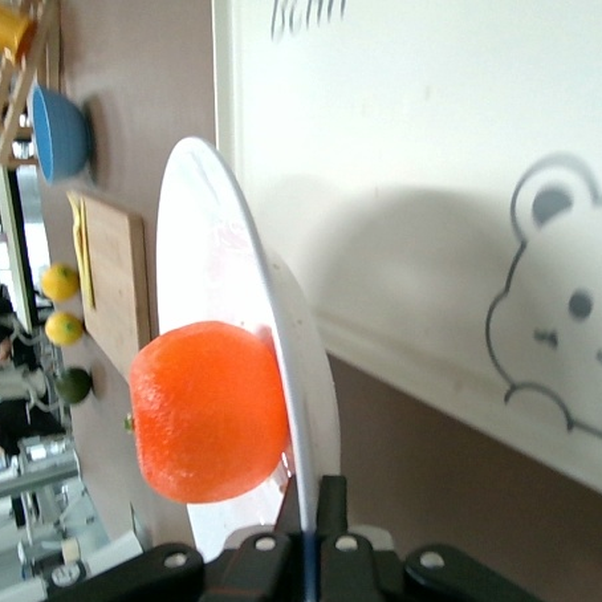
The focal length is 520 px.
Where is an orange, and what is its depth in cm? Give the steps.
Position in the image: (211, 430)
Edge pixels: (195, 324), (222, 499)
Apparent span = √((222 − 195)² + (499 − 324)²) = 177 px
Actual span ≈ 6.8 cm
Depth = focal length × actual span ÷ apparent span = 520 × 6.8 ÷ 177 = 20.0 cm
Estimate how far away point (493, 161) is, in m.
0.20
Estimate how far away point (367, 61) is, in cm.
25.4
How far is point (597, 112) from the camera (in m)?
0.17
